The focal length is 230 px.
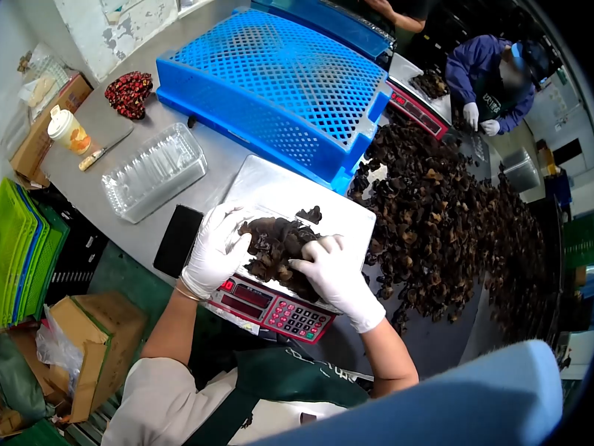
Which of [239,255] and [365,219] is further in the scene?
[365,219]

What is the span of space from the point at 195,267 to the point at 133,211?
24.9cm

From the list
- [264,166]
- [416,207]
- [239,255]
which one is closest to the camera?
[239,255]

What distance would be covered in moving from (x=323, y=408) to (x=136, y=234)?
0.521 meters

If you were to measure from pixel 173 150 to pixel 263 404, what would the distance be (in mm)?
501

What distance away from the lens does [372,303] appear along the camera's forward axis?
32.2 centimetres

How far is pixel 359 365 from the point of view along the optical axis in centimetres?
50.0

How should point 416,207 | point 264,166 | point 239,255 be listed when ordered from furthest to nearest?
point 416,207
point 264,166
point 239,255

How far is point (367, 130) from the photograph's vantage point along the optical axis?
442 millimetres

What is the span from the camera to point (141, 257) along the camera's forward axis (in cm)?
42.8

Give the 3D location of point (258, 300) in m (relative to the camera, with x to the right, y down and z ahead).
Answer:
(-0.072, 0.151, 0.421)

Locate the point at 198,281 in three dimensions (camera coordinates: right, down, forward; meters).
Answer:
(-0.128, 0.077, 0.274)

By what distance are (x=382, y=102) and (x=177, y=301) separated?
61.6 cm

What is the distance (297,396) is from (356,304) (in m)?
0.154

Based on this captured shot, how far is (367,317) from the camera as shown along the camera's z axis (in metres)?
0.308

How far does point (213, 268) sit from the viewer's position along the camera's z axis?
28.0 cm

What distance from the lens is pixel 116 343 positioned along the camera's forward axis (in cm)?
65.4

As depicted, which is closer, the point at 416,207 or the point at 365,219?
the point at 365,219

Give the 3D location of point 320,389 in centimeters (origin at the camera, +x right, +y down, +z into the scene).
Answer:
(3.8, 21.6, 24.0)

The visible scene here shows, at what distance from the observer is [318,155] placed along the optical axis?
468mm

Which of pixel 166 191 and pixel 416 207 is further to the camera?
pixel 416 207

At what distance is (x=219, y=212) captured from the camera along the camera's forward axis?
12.07 inches

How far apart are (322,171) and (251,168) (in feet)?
0.572
